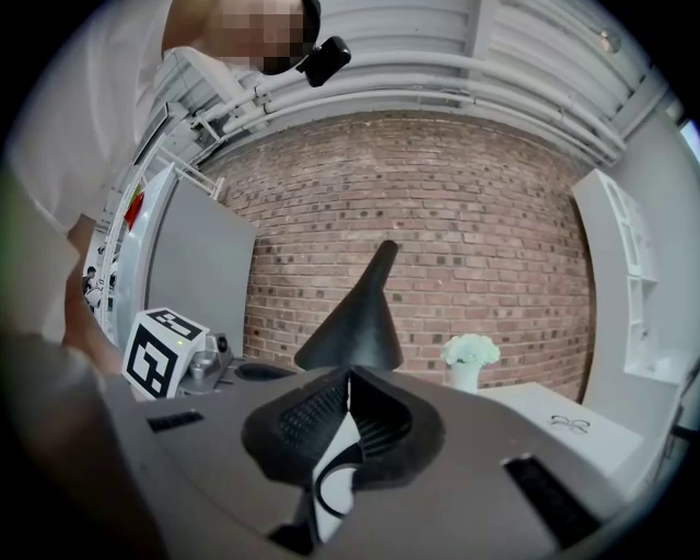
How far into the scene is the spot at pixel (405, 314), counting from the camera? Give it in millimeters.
approx. 697 mm

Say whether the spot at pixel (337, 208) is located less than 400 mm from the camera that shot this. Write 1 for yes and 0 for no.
0

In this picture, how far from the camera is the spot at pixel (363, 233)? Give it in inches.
approx. 31.2 in

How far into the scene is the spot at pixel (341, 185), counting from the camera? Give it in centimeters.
approx. 86.3 cm

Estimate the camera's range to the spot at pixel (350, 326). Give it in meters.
approx. 0.204 m

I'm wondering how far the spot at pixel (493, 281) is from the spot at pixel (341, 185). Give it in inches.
approx. 36.6 in

